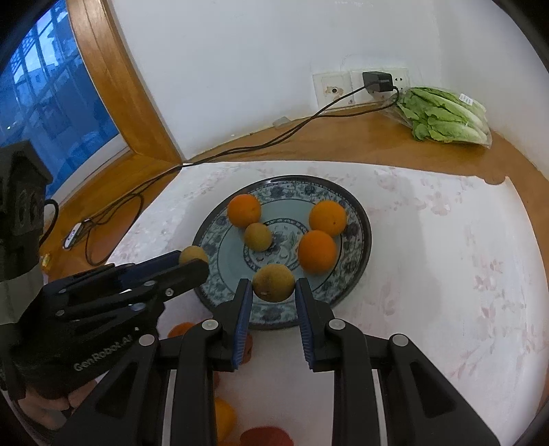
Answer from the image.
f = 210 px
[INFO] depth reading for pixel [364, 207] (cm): 21.3
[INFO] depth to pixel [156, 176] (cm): 43.1
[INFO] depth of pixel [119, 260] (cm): 26.5
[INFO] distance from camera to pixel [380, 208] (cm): 20.6
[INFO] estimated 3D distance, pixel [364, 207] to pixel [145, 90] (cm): 45.0
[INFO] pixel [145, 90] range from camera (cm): 29.9
